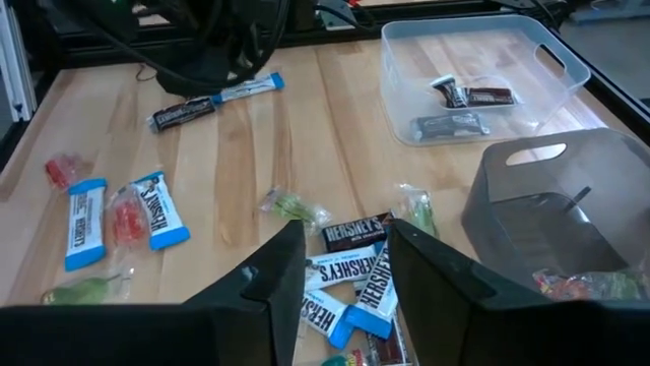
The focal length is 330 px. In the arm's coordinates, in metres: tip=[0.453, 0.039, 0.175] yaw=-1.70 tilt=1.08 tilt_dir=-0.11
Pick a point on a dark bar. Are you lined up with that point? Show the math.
Dark bar: at (183, 110)
Going straight down, the gripper lands at: (346, 363)
Gap right in the picture ≈ -0.189 m
Gap up in the picture ≈ 0.272 m
Picture right, in the arm's axes = (cos(yaw), sin(yaw)) = (cos(-1.70), sin(-1.70)) = (-0.129, -0.992)
Picture up, in the arm's axes = (-sin(yaw), cos(yaw)) = (0.992, -0.129)
Move = gap right × picture right + gap up × picture up = -0.189 × (-0.129, -0.992) + 0.272 × (0.992, -0.129) = (0.294, 0.152) m
Goal = tip + move = (0.453, 0.039) + (0.294, 0.152) = (0.747, 0.191) m
Distance to move = √(0.294² + 0.152²) = 0.331 m
Lined up (within 0.02 m)? 0.331 ≥ 0.02, so no
